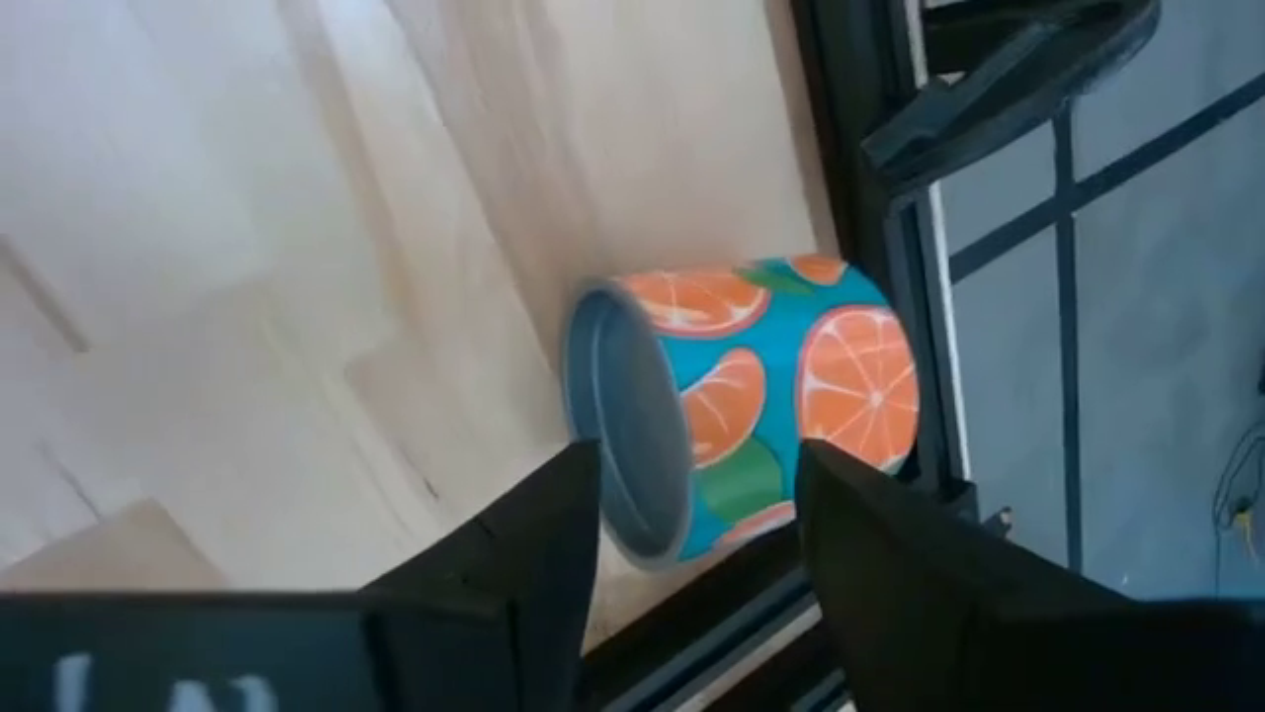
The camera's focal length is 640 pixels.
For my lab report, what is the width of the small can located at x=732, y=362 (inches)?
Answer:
1.9in
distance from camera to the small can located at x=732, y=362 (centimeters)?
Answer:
10.7cm
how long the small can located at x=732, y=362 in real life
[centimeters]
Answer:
7.3cm
